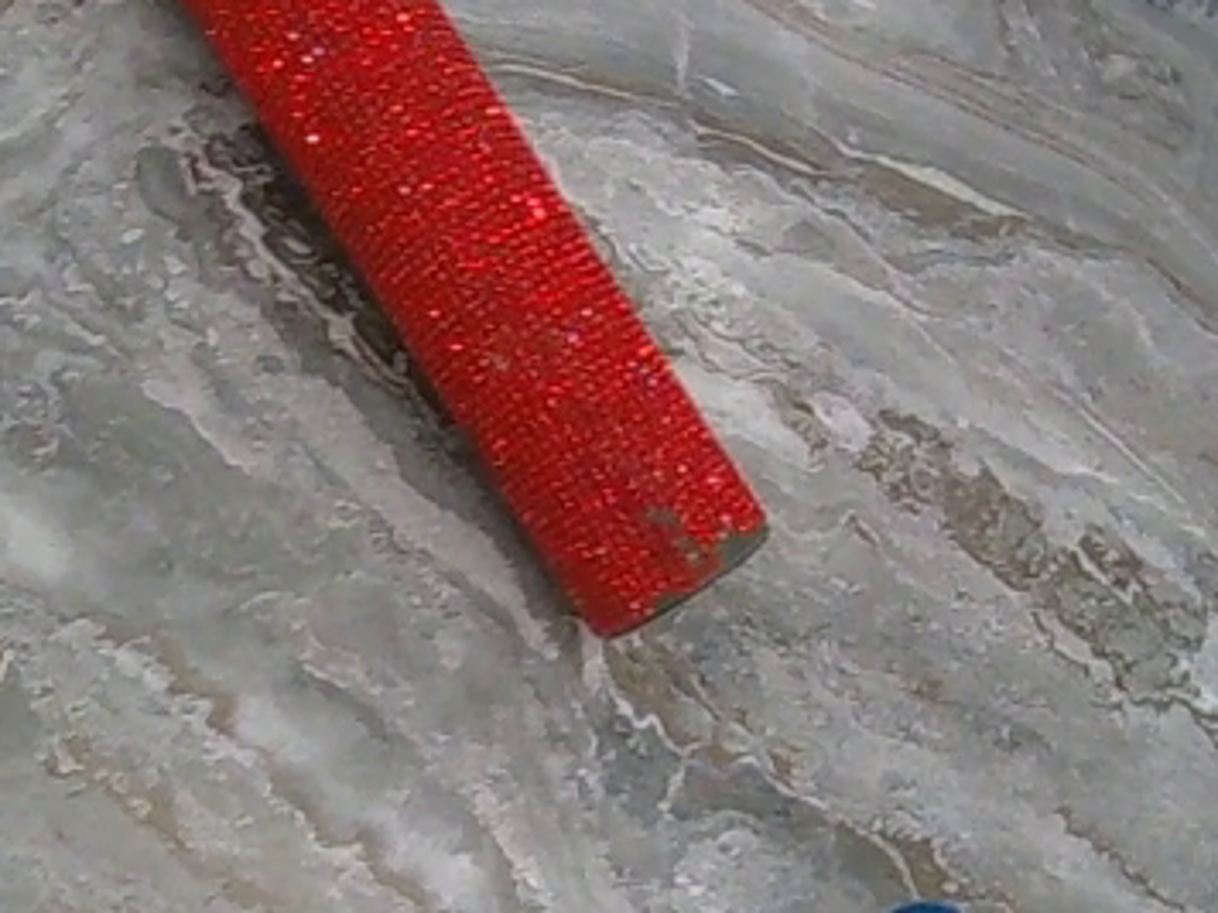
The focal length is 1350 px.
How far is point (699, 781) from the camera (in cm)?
26.0
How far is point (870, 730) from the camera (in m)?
0.288
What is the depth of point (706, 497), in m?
0.232
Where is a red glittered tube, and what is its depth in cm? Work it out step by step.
Pixel: (439, 200)
Opposite edges: (319, 212), (501, 96)
Apparent size = sqrt((501 - 319)^2 + (212 - 96)^2) = 216 px
True size: about 3.7 cm
Depth = focal length * true size / apparent size = 1350 * 3.7 / 216 = 23.1 cm
